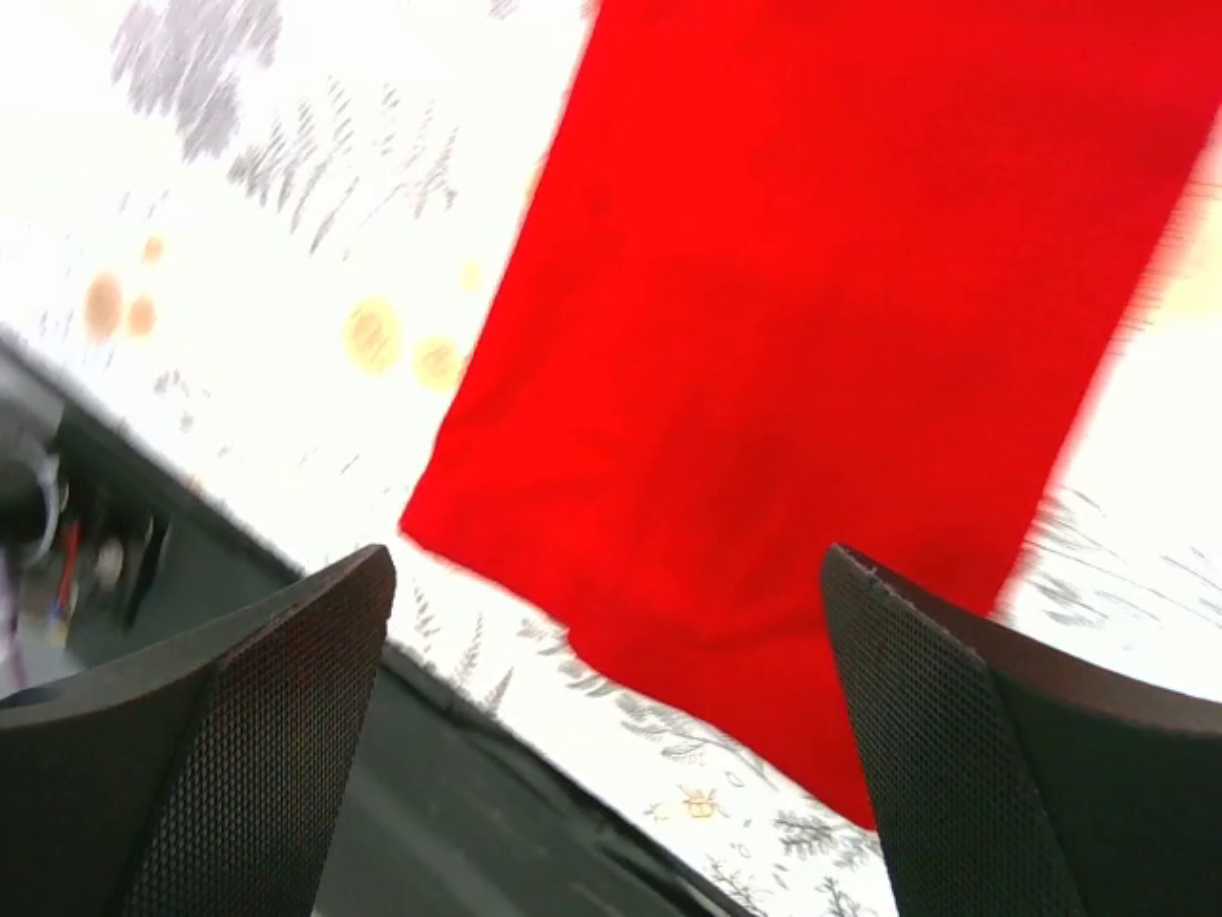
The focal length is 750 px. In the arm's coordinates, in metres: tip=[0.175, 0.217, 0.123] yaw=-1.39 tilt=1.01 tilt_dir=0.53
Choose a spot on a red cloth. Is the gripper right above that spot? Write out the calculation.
Red cloth: pixel (837, 243)
Spot straight below the gripper: (762, 541)
Gap right in the image ≈ 0.025 m
Gap up in the image ≈ 0.092 m
Image right, in the arm's axes = (cos(yaw), sin(yaw)) = (cos(-1.39), sin(-1.39)) = (0.180, -0.984)
Image up, in the arm's axes = (-sin(yaw), cos(yaw)) = (0.984, 0.180)
Move = gap right · image right + gap up · image up = 0.025 · (0.180, -0.984) + 0.092 · (0.984, 0.180) = (0.095, -0.008) m
Target = tip + move = (0.175, 0.217) + (0.095, -0.008) = (0.270, 0.209) m
Distance to move = √(0.095² + (-0.008)²) = 0.095 m
Lined up (within 0.02 m)? 0.095 ≥ 0.02, so no
